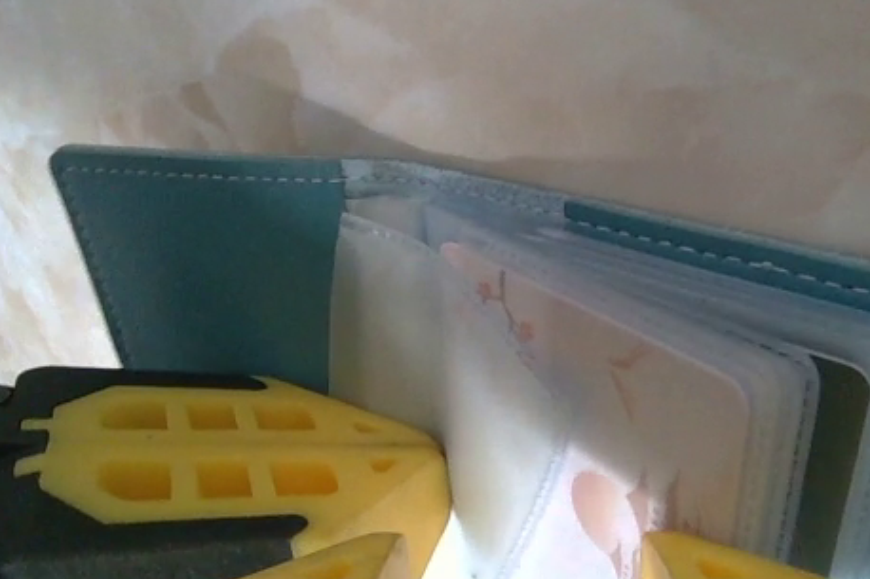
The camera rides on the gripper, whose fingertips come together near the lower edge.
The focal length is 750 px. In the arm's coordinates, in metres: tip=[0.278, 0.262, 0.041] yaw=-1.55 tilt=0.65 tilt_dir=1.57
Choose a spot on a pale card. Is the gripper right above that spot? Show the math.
Pale card: pixel (620, 429)
Going straight down, the gripper lands at: (586, 505)
Offset right in the picture ≈ 0.004 m
Offset up in the picture ≈ 0.016 m
Picture right, in the arm's axes = (cos(yaw), sin(yaw)) = (cos(-1.55), sin(-1.55)) = (0.021, -1.000)
Picture up, in the arm's axes = (-sin(yaw), cos(yaw)) = (1.000, 0.021)
Move = offset right × picture right + offset up × picture up = 0.004 × (0.021, -1.000) + 0.016 × (1.000, 0.021) = (0.016, -0.004) m
Target = tip + move = (0.278, 0.262) + (0.016, -0.004) = (0.294, 0.258) m
Length of the move = √(0.016² + (-0.004)²) = 0.016 m
Lined up (within 0.02 m)? 0.016 < 0.02, so yes
